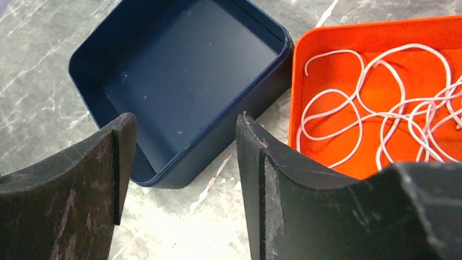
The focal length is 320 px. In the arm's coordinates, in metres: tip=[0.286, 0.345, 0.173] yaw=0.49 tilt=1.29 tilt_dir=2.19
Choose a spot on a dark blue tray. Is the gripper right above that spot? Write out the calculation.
Dark blue tray: at (179, 62)
Where the gripper would land: (269, 167)
Gap right in the picture: about -0.091 m
Gap up in the picture: about 0.120 m
Picture right, in the arm's axes = (cos(yaw), sin(yaw)) = (cos(0.49), sin(0.49)) = (0.882, 0.471)
Picture up, in the arm's axes = (-sin(yaw), cos(yaw)) = (-0.471, 0.882)
Move = gap right * picture right + gap up * picture up = -0.091 * (0.882, 0.471) + 0.120 * (-0.471, 0.882) = (-0.137, 0.063) m
New position = tip + move = (0.286, 0.345) + (-0.137, 0.063) = (0.149, 0.408) m
Length of the move = sqrt((-0.137)^2 + 0.063^2) = 0.151 m
Lined up (within 0.02 m)? 0.151 >= 0.02, so no
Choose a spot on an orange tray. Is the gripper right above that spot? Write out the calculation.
Orange tray: at (458, 35)
Where the gripper would land: (269, 167)
Gap right in the picture: about 0.151 m
Gap up in the picture: about 0.079 m
Picture right, in the arm's axes = (cos(yaw), sin(yaw)) = (cos(0.49), sin(0.49)) = (0.882, 0.471)
Picture up, in the arm's axes = (-sin(yaw), cos(yaw)) = (-0.471, 0.882)
Move = gap right * picture right + gap up * picture up = 0.151 * (0.882, 0.471) + 0.079 * (-0.471, 0.882) = (0.096, 0.141) m
New position = tip + move = (0.286, 0.345) + (0.096, 0.141) = (0.382, 0.486) m
Length of the move = sqrt(0.096^2 + 0.141^2) = 0.171 m
Lined up (within 0.02 m)? 0.171 >= 0.02, so no
